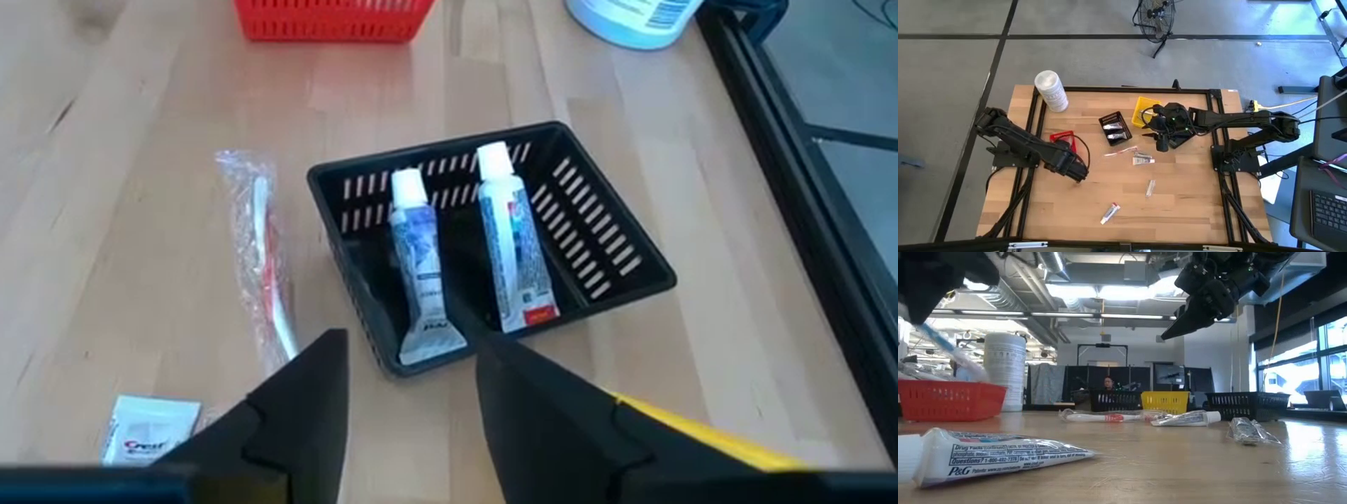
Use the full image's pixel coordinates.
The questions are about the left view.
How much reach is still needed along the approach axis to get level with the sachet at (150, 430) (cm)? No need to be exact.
10 centimeters.

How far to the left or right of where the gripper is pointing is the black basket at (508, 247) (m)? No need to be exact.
Right by 0.06 meters.

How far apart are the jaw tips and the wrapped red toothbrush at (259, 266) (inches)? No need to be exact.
8 inches.

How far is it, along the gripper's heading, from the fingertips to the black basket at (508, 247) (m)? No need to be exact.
0.17 meters.

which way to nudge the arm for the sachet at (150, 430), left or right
Left.

